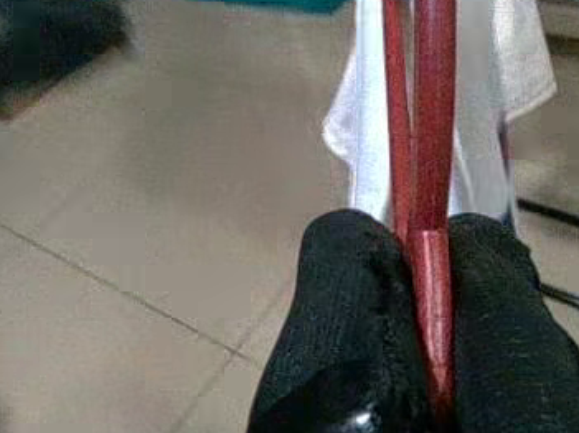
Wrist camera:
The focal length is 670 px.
Prompt: Give the 3D distance separating pixel (x=132, y=302) and pixel (x=484, y=265). (Unit: mm)
Response: ~1052 millimetres

Prompt: Compare the depth of pixel (x=132, y=302) and pixel (x=187, y=409); which is closer to the camera?
Response: Should be pixel (x=187, y=409).

Prompt: I'd like to know the distance between pixel (x=91, y=272) and pixel (x=497, y=288). (Unit: mm)
Response: About 1149 millimetres.

Prompt: Could you check which is nearer to the camera, pixel (x=484, y=265) or pixel (x=91, y=272)?
Response: Pixel (x=484, y=265) is closest.

Prompt: What distance is pixel (x=497, y=288) from the camera at? (Unit: mm)
Response: Approximately 73 millimetres.

Prompt: Depth to pixel (x=391, y=37), please. (Unit: mm)
Response: Estimated at 123 millimetres.

